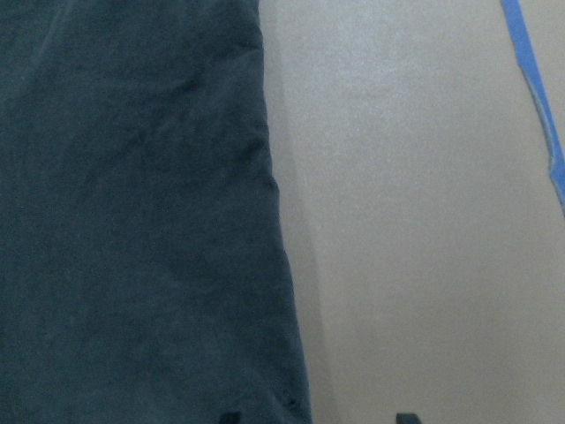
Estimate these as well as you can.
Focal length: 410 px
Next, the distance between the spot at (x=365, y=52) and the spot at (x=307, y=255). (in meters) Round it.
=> Estimated: 0.12m.
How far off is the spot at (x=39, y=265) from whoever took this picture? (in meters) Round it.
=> Its depth is about 0.19m.
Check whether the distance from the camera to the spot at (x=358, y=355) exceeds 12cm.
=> Yes
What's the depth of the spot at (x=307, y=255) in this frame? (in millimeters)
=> Maybe 191mm.
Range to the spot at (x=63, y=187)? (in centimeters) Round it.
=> 21cm from the camera.
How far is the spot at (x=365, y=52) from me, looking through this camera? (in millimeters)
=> 224mm, roughly.
